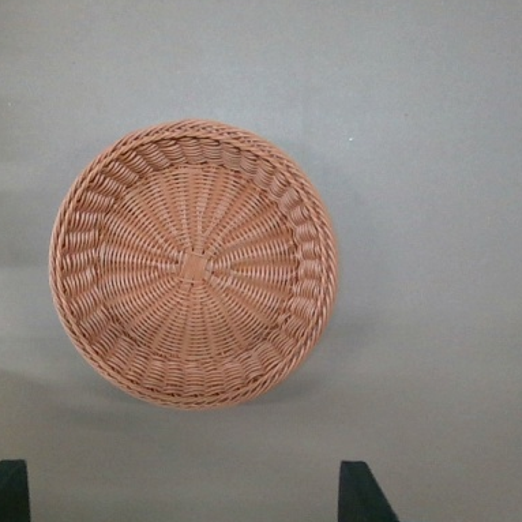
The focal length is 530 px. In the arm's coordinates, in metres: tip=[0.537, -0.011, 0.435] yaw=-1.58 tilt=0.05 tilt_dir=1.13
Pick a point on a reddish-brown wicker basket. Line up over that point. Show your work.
Reddish-brown wicker basket: pixel (194, 265)
Spot straight below the gripper: (231, 291)
Error right in the picture ≈ -0.040 m
Error up in the picture ≈ 0.030 m
Picture right, in the arm's axes = (cos(yaw), sin(yaw)) = (cos(-1.58), sin(-1.58)) = (-0.009, -1.000)
Picture up, in the arm's axes = (-sin(yaw), cos(yaw)) = (1.000, -0.009)
Move = error right × picture right + error up × picture up = -0.040 × (-0.009, -1.000) + 0.030 × (1.000, -0.009) = (0.030, 0.040) m
Goal = tip + move = (0.537, -0.011) + (0.030, 0.040) = (0.567, 0.029) m
Distance to move = √(0.030² + 0.040²) = 0.050 m
Lined up before the move (within 0.02 m)? 0.050 ≥ 0.02, so no
